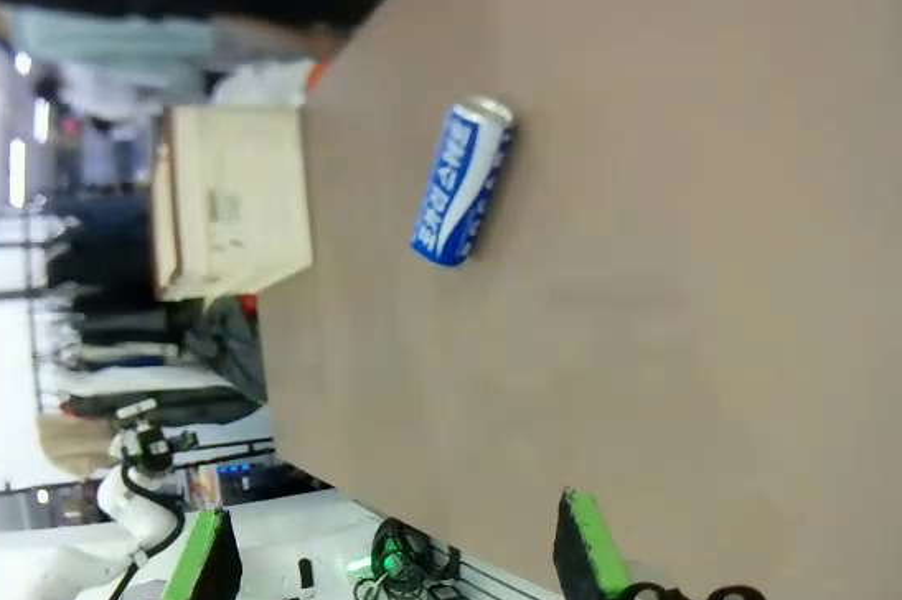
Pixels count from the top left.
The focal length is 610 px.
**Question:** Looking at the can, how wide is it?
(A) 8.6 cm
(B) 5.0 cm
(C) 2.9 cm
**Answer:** B

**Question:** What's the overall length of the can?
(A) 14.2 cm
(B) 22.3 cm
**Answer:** A

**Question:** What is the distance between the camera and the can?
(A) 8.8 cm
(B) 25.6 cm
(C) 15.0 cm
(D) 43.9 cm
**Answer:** D

